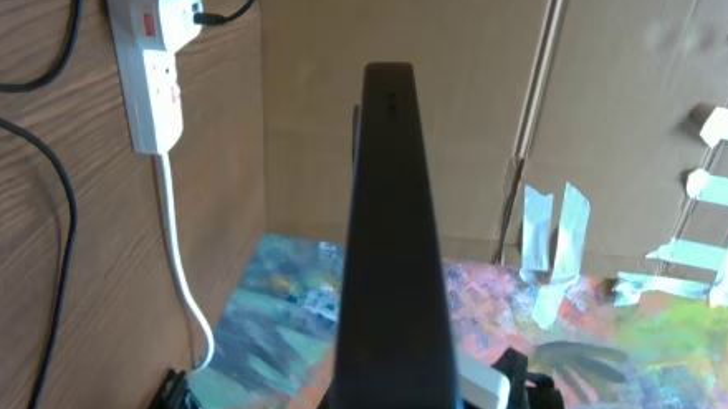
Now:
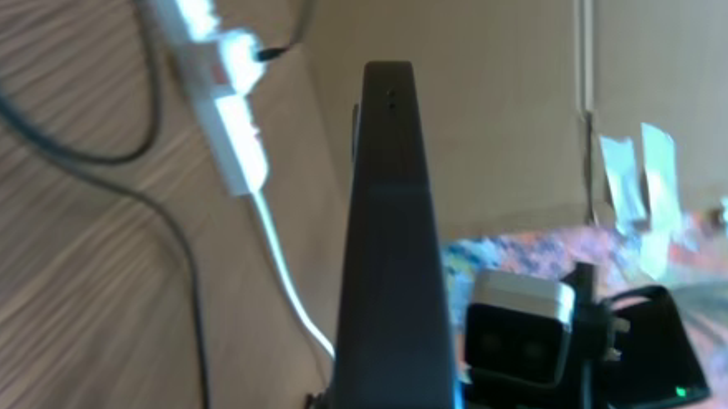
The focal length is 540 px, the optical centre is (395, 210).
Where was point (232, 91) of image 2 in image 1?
[161, 46]
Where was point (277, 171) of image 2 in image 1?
[191, 137]
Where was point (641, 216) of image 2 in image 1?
[544, 268]
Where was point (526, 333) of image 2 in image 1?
hidden
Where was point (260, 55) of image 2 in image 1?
[198, 17]
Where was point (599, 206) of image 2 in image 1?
[509, 249]
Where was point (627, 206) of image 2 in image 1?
[534, 255]
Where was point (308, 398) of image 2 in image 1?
[169, 372]
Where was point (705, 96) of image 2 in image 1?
[628, 174]
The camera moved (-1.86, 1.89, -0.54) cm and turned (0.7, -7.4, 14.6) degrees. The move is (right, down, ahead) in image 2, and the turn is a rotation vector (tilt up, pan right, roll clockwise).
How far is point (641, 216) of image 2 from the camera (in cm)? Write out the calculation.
In image 1: (544, 268)
Lens distortion: small
Without the rotation = (544, 268) rotated by (-0.7, 7.4, -14.6) degrees = (633, 227)
Disparity in y = 227 − 216 = 11 px
Pixels from centre = 227 − 210 = 17 px
Depth = (focal length × move down − pixels from centre × move ahead) ÷ disparity = (540 × 1.89 − 17 × (-0.54)) ÷ 11 = (1020.6 − (-9.18)) ÷ 11 = 1029.78 ÷ 11 = 93.6 cm
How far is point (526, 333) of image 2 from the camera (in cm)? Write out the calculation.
In image 1: hidden, so can't triangulate
Depth ≈ 22.8 cm
